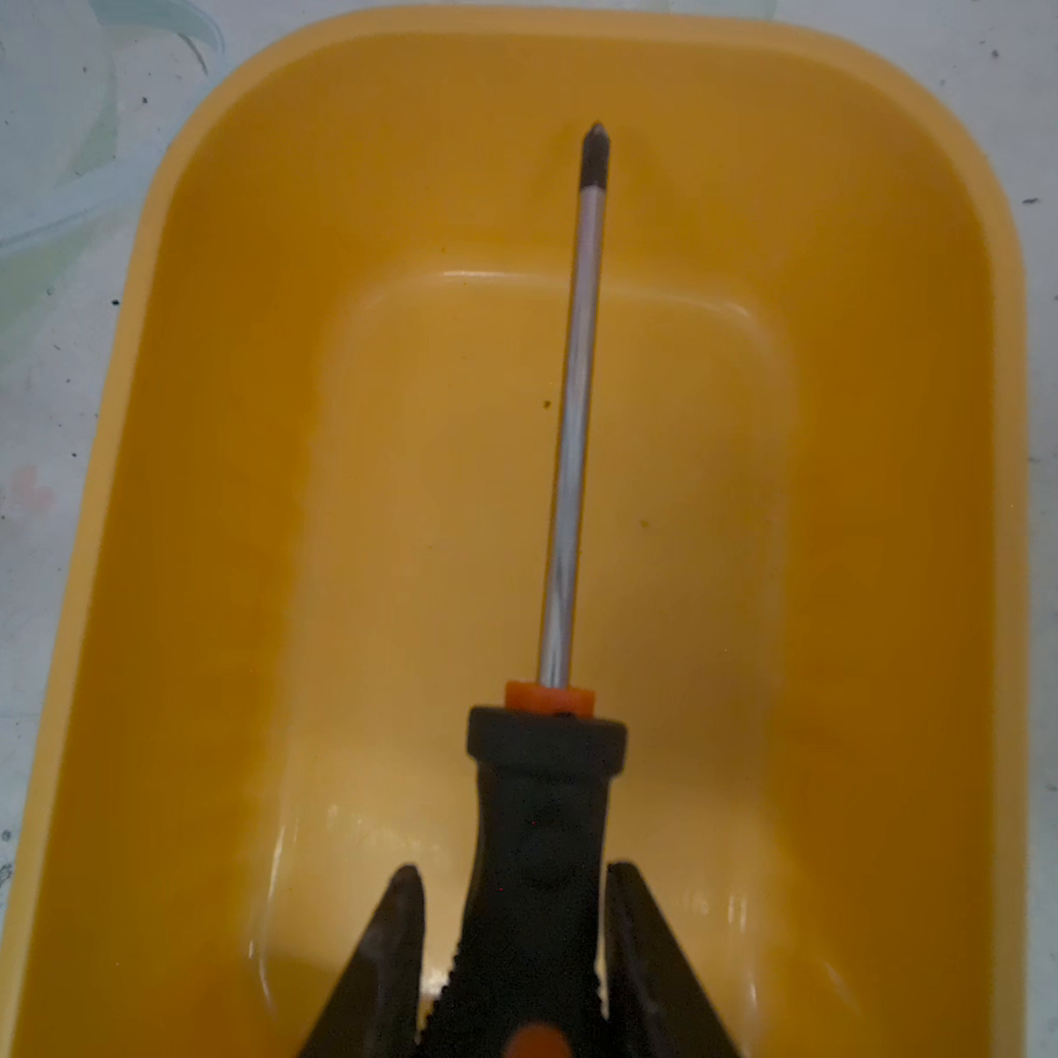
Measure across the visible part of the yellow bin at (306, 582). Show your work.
Actual size ≈ 15.8 cm
Edge pixels: (78, 532), (1024, 532)
Apparent size = 1024 - 78 = 946 px
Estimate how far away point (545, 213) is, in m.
0.154
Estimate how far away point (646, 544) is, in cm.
16.3
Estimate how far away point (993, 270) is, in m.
0.099
